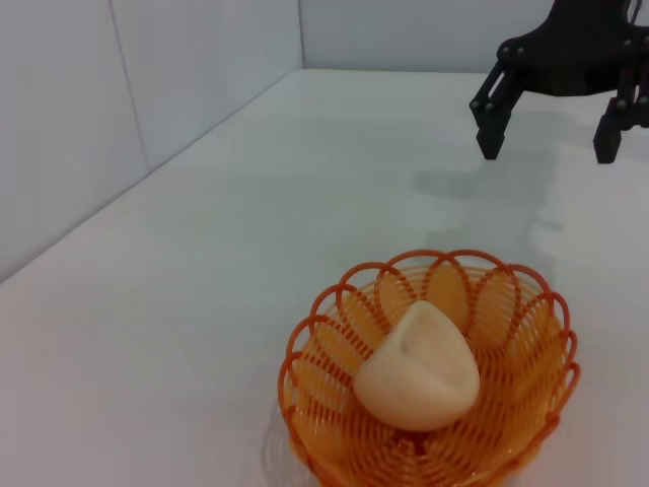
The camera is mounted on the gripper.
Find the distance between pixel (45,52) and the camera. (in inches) 18.0 in
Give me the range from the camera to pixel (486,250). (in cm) 45.4 cm
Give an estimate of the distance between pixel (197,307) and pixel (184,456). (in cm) 12.3 cm
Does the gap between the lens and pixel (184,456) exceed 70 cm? no
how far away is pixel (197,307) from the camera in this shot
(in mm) 416 mm
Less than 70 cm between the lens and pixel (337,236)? yes
